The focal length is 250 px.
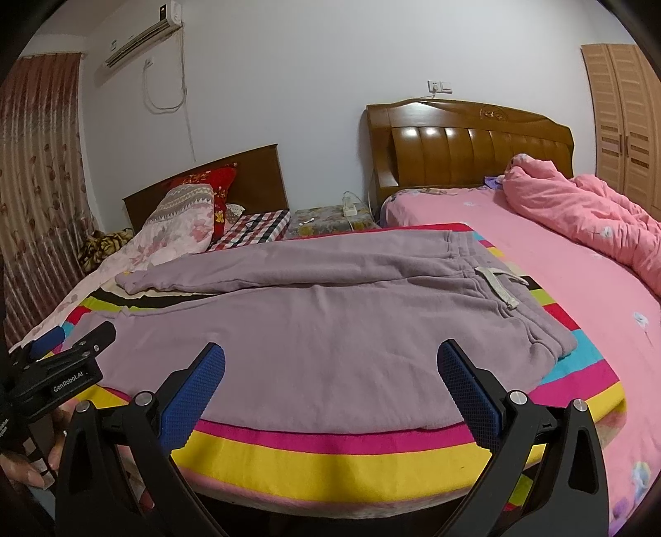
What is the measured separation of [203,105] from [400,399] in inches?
78.97

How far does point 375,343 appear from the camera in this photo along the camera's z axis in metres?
0.28

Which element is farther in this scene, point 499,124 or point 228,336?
point 499,124

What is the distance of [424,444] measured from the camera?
0.554 feet

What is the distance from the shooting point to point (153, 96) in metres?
1.27

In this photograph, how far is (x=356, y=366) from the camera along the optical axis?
260mm

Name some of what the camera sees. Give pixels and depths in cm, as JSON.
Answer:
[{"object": "striped blanket", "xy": [331, 459], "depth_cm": 17.3}, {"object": "purple pants", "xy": [314, 314], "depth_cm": 35.2}]

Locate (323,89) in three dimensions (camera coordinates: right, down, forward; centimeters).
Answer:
(-5.4, -119.2, 133.6)

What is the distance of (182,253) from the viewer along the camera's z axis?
1.07 metres

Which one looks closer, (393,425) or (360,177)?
(393,425)

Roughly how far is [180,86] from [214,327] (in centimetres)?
198.5

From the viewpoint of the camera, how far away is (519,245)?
2.130 feet

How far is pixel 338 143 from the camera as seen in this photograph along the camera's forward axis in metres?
1.51

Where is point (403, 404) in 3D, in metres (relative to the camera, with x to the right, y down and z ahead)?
(0.066, 0.120, 0.206)

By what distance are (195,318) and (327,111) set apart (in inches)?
60.56

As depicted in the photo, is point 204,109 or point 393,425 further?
point 204,109

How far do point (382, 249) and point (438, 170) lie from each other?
47.19 inches

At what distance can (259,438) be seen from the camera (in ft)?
0.64
